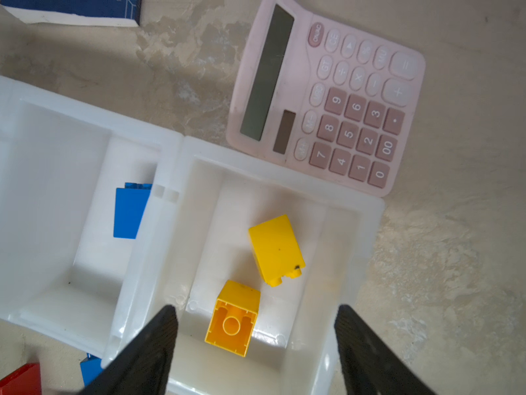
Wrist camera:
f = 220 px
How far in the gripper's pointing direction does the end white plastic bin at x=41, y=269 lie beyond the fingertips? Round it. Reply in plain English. To be level with the end white plastic bin at x=41, y=269, the gripper must still advance 8 centimetres.
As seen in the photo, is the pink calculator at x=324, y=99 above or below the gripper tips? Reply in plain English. In the photo, the pink calculator at x=324, y=99 is above the gripper tips.
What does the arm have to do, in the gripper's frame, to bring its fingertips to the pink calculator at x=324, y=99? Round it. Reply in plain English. The three-part move needed to put the fingertips on the pink calculator at x=324, y=99 is 6 centimetres right, 7 centimetres up and 13 centimetres forward.
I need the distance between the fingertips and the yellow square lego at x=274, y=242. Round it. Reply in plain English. From the fingertips, the distance to the yellow square lego at x=274, y=242 comes to 8 centimetres.
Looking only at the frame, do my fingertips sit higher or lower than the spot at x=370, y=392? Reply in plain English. The fingertips are higher in the frame.
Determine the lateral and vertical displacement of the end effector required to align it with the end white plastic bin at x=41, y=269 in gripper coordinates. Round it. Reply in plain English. The in-plane displacement from the gripper axis to the end white plastic bin at x=41, y=269 amounts to 18 centimetres left and 5 centimetres down.
